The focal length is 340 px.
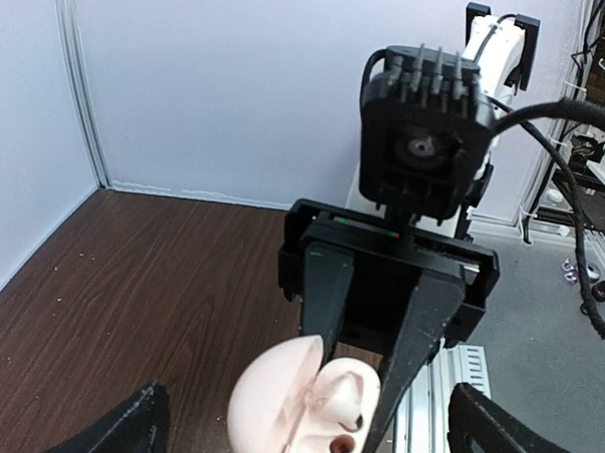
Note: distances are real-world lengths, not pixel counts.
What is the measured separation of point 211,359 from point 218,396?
0.055 metres

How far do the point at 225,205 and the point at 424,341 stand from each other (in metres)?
0.614

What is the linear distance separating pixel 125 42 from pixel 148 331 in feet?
1.871

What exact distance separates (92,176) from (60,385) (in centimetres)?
56.6

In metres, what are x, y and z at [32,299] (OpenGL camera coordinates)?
(-0.477, -0.126, -0.456)

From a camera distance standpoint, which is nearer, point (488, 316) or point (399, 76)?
point (399, 76)

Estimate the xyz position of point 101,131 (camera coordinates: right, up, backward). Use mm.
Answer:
(-492, 234, -708)

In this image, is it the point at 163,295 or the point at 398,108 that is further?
the point at 163,295

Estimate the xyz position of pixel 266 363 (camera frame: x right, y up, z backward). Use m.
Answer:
(-0.010, -0.039, -0.090)

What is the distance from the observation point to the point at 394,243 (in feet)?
0.450

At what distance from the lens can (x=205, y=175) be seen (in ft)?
2.396

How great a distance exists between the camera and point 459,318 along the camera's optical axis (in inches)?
5.61

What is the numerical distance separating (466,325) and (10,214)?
754 millimetres

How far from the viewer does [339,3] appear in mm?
477

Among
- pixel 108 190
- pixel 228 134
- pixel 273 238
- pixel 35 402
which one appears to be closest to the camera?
pixel 35 402

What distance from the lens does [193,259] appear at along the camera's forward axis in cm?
55.6

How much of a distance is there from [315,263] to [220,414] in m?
0.317

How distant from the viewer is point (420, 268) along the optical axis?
0.416ft

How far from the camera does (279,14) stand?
50.5 cm

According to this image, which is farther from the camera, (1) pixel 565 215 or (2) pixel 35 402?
(1) pixel 565 215

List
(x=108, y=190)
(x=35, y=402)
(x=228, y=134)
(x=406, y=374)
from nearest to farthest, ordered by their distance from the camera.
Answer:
(x=406, y=374) < (x=35, y=402) < (x=228, y=134) < (x=108, y=190)

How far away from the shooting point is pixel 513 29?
28.8cm

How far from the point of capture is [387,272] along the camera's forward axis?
0.441 feet
